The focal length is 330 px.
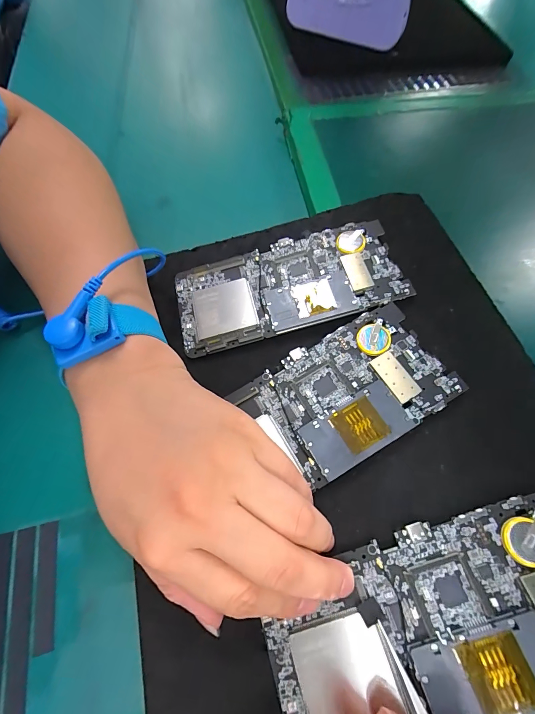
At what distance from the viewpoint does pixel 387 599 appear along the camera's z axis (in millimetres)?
155

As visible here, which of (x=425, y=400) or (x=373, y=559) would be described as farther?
(x=425, y=400)

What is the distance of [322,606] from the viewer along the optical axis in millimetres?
158

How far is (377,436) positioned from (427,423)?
31mm

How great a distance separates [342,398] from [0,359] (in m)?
0.24

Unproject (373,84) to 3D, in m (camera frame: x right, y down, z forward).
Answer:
(0.118, -0.304, 0.364)

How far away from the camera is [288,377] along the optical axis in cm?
20.2

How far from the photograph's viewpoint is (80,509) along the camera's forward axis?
7.55 inches

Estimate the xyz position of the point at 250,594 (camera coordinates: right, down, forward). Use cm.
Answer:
(-0.7, 9.6, 13.2)

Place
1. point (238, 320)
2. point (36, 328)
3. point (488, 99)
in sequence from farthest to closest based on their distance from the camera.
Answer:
point (488, 99), point (36, 328), point (238, 320)

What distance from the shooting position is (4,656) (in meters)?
0.17

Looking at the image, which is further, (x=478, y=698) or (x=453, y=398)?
(x=453, y=398)

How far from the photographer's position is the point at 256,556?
0.12 metres

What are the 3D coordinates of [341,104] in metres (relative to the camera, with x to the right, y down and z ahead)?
(0.076, -0.259, 0.334)

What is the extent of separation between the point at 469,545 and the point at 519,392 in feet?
0.29

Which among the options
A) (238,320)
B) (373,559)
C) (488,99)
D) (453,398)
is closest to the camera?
(373,559)

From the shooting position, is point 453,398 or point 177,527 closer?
point 177,527

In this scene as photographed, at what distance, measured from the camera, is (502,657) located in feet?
0.45

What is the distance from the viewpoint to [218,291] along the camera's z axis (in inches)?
9.19

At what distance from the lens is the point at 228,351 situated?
0.716 feet

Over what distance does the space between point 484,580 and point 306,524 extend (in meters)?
0.09

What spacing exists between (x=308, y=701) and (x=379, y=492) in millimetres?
96

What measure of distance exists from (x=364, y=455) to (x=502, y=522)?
0.07 metres
